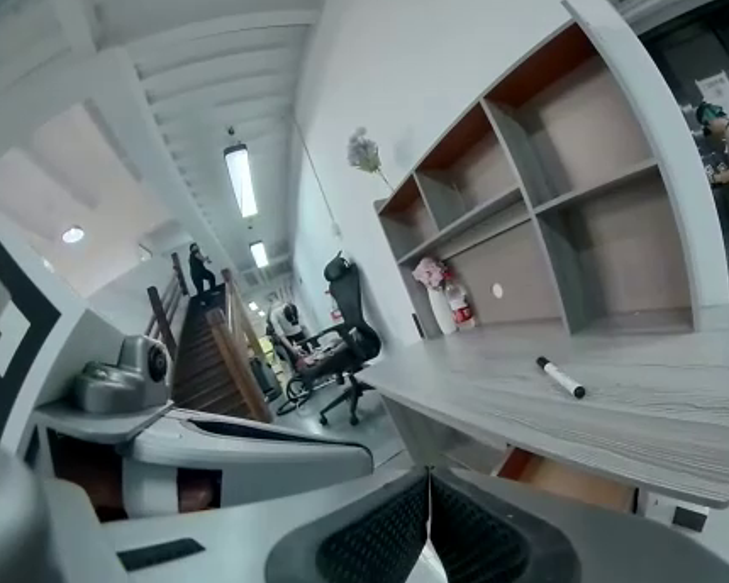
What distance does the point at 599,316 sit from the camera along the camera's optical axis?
1.421 feet

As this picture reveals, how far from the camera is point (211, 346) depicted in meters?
2.66

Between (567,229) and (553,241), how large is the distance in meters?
0.08

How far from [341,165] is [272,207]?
2583mm

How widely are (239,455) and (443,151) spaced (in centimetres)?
78.5

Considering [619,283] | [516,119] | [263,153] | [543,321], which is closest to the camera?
[619,283]

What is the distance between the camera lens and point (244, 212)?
3024 mm

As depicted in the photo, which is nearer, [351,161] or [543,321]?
[543,321]

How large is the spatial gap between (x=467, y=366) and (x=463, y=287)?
0.45 m

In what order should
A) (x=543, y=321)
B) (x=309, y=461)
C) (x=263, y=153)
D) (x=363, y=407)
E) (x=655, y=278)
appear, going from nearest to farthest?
1. (x=309, y=461)
2. (x=655, y=278)
3. (x=543, y=321)
4. (x=363, y=407)
5. (x=263, y=153)

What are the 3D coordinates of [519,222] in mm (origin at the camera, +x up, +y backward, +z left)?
(197, -597, -395)

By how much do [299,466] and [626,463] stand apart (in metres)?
0.25

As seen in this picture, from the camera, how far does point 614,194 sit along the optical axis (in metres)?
0.36

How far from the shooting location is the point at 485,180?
2.228 ft

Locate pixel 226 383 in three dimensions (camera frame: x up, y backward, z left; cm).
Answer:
(-91.7, -258.1, 151.6)

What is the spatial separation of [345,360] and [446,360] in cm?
113.2

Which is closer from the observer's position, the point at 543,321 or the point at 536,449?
the point at 536,449

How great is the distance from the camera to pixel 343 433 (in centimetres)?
152.7

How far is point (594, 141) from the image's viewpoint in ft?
1.22

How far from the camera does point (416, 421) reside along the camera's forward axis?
2.925 feet

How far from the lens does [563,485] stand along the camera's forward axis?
0.22 metres

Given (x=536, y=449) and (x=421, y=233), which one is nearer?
(x=536, y=449)

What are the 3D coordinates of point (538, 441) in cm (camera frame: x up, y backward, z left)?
(-15.9, -20.1, -18.2)
